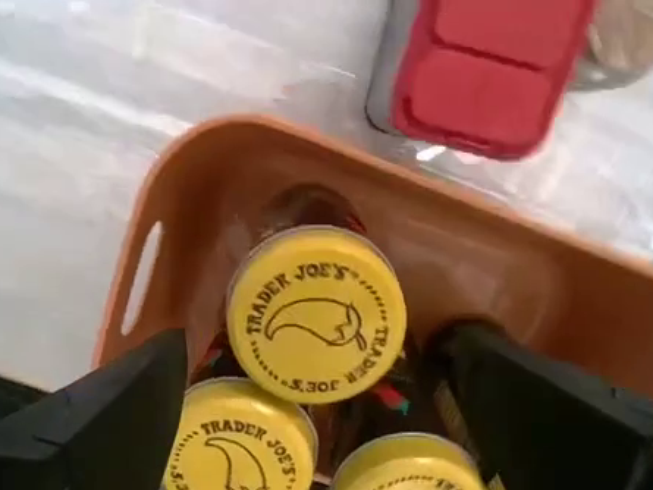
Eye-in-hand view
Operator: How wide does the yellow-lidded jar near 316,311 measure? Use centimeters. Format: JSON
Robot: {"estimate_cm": 4.9}
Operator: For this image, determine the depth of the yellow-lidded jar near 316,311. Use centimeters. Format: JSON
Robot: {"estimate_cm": 13.1}
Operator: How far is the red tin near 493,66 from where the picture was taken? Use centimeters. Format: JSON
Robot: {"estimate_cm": 13.7}
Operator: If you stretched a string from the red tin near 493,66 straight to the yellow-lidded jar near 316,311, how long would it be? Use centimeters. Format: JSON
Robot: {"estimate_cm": 8.7}
